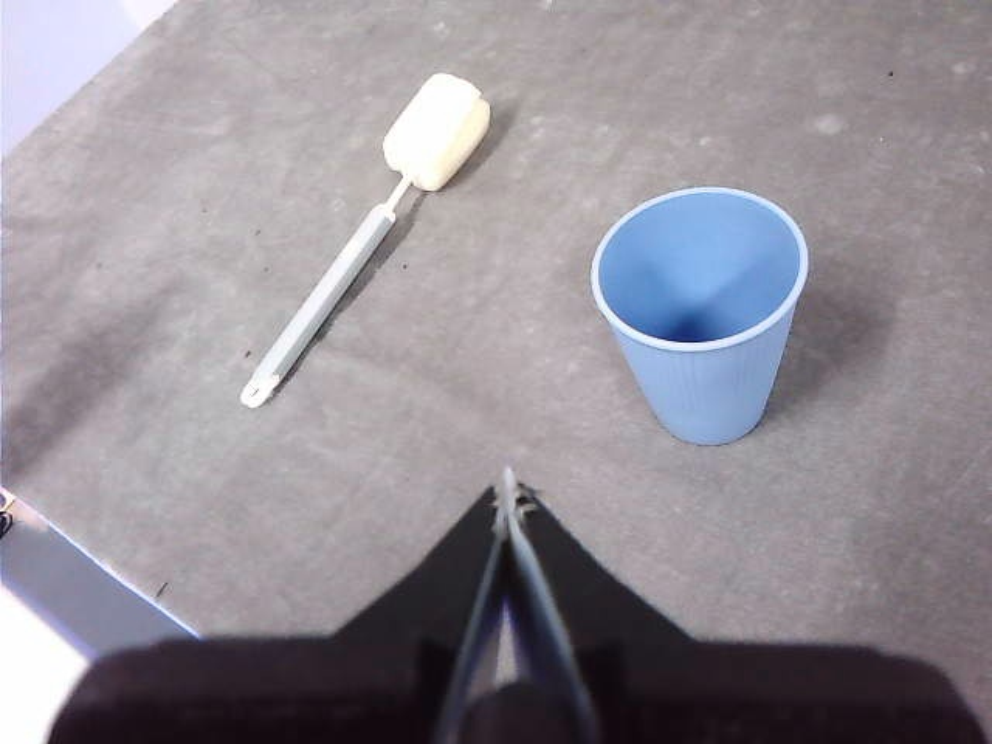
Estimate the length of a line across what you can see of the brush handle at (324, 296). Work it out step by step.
Physical size ≈ 16.8 cm
Endpoints: (247, 404), (389, 208)
Apparent size = sqrt((389 - 247)^2 + (404 - 208)^2) = 242 px
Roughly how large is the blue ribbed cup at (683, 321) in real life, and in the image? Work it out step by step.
Physical size ≈ 10.7 cm
Endpoints: (655, 413), (725, 188)
Apparent size = sqrt((725 - 655)^2 + (413 - 188)^2) = 236 px
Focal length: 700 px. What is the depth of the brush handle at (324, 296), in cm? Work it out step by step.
Distance from the camera = focal length * physical size / apparent size = 700 * 16.8 / 242 = 48.6 cm
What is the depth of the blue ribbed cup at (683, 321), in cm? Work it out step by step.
Distance from the camera = focal length * physical size / apparent size = 700 * 10.7 / 236 = 31.7 cm
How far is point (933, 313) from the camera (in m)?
0.353
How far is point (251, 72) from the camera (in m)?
0.695
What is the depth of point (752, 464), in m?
0.339
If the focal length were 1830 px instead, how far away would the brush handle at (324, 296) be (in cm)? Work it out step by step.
Distance from the camera = focal length * physical size / apparent size = 1830 * 16.8 / 242 = 127.0 cm
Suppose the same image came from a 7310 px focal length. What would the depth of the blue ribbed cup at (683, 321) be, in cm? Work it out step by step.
Distance from the camera = focal length * physical size / apparent size = 7310 * 10.7 / 236 = 331.4 cm
